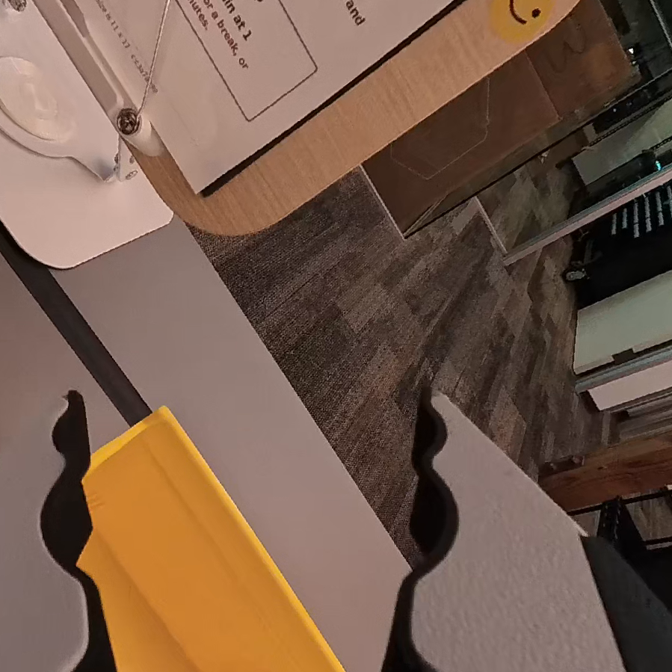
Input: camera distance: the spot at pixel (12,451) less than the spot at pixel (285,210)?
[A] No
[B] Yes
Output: B
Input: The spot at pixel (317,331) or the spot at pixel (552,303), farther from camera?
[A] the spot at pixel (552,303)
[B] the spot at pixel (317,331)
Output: A
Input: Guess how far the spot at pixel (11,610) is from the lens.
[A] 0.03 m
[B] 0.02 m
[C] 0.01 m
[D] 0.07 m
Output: D
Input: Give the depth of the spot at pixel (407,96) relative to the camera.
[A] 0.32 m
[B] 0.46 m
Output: A
